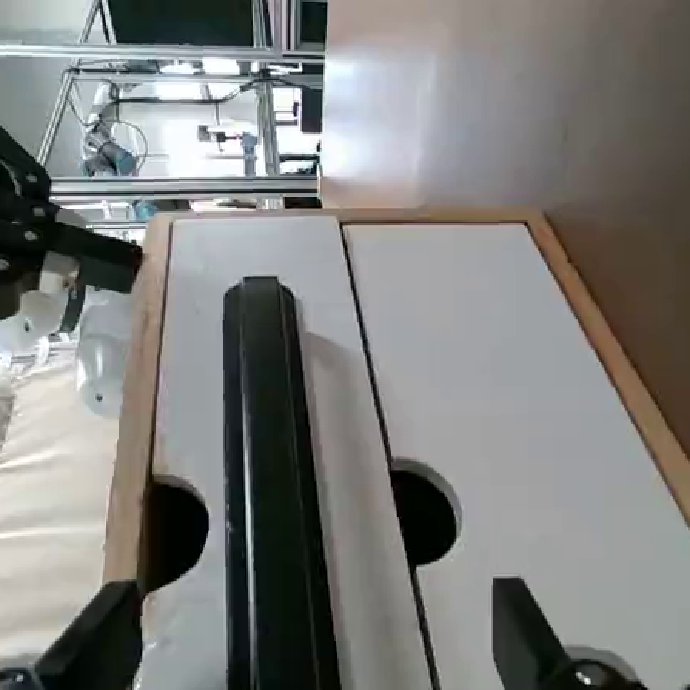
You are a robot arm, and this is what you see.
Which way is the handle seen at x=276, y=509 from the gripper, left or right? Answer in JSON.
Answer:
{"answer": "left"}
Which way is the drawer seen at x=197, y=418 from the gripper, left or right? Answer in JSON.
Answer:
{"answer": "left"}
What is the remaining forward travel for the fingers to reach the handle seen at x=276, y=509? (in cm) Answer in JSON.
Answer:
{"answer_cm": 1.0}
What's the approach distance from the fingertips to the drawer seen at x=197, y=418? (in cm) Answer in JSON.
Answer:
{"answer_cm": 6.6}
